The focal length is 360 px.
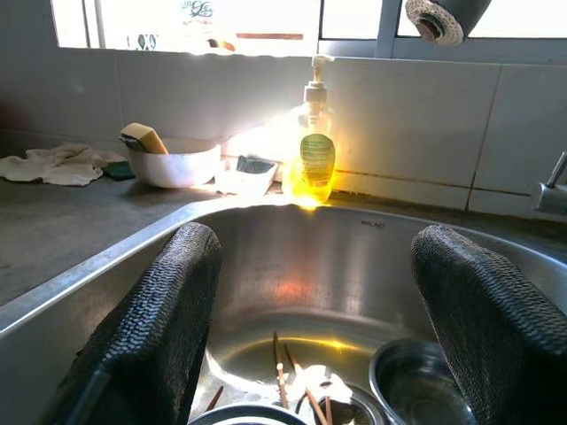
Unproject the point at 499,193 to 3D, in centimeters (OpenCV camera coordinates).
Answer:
(29.1, -2.1, 48.8)

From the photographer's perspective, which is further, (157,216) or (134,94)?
(134,94)

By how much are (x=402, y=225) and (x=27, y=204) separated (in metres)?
0.482

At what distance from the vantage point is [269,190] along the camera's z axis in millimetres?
535

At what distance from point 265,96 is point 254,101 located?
2.0cm

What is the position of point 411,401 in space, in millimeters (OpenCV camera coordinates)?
(151, 232, 429)

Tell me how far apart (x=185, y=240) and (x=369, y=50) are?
549 mm

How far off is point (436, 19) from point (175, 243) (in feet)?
0.829

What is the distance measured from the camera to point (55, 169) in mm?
572

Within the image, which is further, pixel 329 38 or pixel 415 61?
pixel 329 38

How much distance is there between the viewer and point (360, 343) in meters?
0.512

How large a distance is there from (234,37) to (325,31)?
0.787 ft

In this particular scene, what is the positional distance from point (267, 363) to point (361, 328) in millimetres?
142

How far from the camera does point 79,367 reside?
0.054 metres

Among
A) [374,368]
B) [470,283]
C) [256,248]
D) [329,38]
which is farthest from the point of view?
[329,38]

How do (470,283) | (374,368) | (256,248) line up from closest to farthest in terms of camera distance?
(470,283) < (374,368) < (256,248)

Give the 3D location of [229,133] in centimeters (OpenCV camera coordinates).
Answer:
(-9.2, -12.3, 58.7)

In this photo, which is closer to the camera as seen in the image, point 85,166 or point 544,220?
point 544,220

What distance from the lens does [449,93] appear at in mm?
470

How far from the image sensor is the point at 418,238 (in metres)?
0.101

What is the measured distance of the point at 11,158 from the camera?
2.046 ft

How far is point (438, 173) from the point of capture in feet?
1.652

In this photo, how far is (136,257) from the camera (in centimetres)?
34.6
